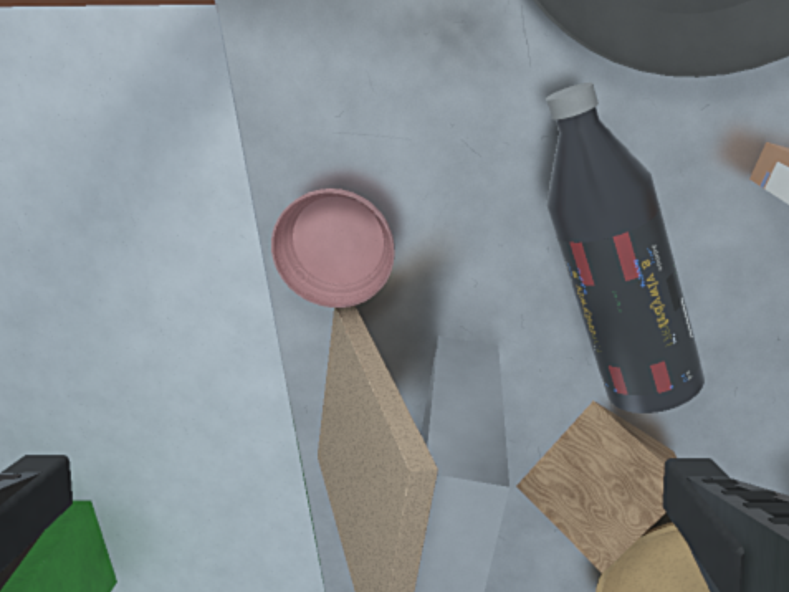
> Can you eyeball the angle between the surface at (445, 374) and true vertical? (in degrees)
About 0 deg
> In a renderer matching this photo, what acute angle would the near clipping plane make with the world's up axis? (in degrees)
About 66 deg
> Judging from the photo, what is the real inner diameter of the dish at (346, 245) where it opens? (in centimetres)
About 8.5 centimetres
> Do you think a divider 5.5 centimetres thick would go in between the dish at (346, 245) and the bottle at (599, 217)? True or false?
True
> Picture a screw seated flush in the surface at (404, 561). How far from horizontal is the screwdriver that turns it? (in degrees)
About 69 deg
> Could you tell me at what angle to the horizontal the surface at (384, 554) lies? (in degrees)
About 68 deg
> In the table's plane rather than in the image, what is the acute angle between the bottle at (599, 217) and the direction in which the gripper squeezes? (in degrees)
About 70 deg
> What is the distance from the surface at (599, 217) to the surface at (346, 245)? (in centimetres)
About 18.6 centimetres
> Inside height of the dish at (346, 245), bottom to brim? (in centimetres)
About 2.3 centimetres
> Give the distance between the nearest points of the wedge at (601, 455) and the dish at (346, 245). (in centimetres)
About 19.7 centimetres
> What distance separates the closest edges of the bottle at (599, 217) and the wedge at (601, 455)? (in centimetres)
About 3.2 centimetres
